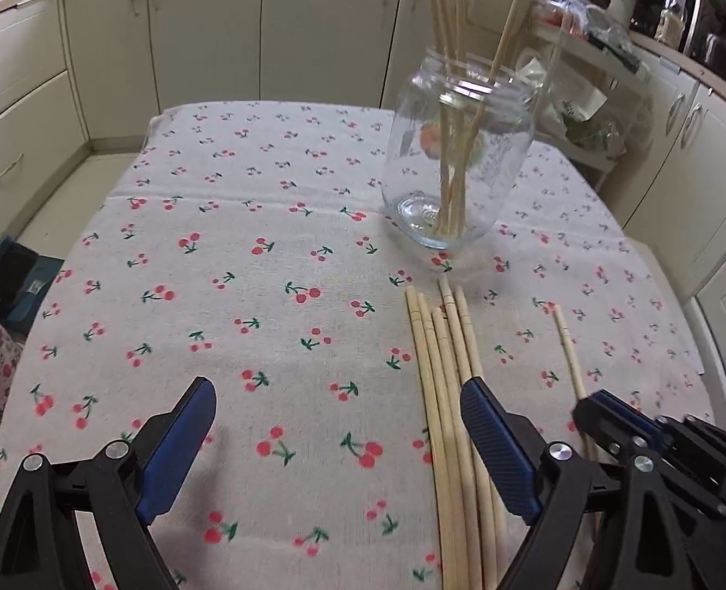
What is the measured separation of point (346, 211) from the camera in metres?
0.23

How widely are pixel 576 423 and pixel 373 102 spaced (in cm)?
99.7

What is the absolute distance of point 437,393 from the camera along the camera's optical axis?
155 millimetres

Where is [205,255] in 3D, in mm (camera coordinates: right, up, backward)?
(-93, 23, -183)

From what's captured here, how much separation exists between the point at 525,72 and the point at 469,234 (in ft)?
2.47

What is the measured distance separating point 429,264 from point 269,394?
0.415 feet

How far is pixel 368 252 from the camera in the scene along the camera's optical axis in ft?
0.68

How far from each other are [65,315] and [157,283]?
0.206ft

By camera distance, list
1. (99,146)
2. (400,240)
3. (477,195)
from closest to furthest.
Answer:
1. (477,195)
2. (400,240)
3. (99,146)

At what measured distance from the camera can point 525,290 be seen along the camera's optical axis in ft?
0.69

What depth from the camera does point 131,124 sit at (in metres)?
0.89

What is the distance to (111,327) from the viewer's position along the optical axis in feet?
0.46

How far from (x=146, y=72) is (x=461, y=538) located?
1272mm

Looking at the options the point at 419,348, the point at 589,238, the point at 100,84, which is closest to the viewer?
the point at 419,348

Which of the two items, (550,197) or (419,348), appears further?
(550,197)

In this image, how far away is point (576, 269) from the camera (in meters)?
0.24

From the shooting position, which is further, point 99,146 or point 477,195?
point 99,146

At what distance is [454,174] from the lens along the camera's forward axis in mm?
176

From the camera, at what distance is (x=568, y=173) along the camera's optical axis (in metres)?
0.35

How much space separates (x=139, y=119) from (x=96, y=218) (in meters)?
1.07

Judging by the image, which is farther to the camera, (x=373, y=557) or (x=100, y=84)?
(x=100, y=84)

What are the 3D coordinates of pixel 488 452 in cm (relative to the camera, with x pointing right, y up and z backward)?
(4.0, -4.9, -9.2)

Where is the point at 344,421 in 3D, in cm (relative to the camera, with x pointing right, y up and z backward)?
(-0.7, -5.5, -13.9)
